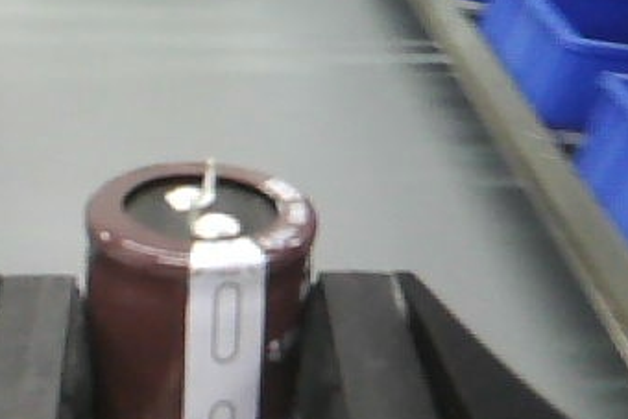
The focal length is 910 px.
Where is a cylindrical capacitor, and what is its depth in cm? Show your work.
Position in the image: (198, 250)
Edge pixels: (91, 354), (296, 354)
Size in the image = 296 - 91 = 205 px
Physical size ≈ 2.6 cm
Distance = focal length · physical size / size in the image = 910 · 2.6 / 205 = 11.5 cm
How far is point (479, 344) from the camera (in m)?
0.10
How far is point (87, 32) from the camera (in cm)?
233.1
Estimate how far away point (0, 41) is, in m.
2.28
